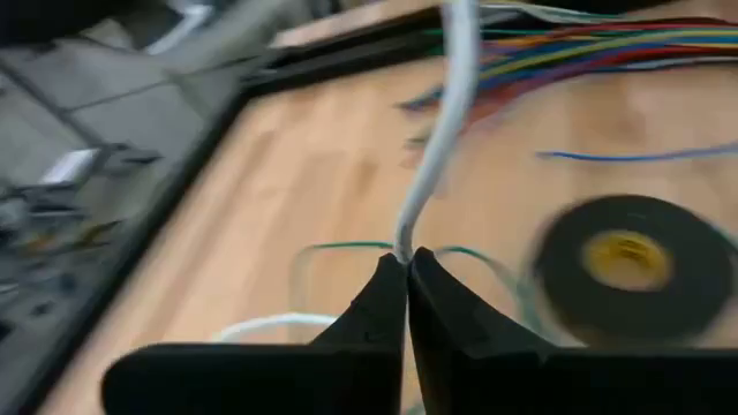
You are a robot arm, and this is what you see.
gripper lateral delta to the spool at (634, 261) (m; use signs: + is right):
0.108
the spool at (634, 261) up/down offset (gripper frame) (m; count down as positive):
0.022
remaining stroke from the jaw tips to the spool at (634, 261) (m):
0.052
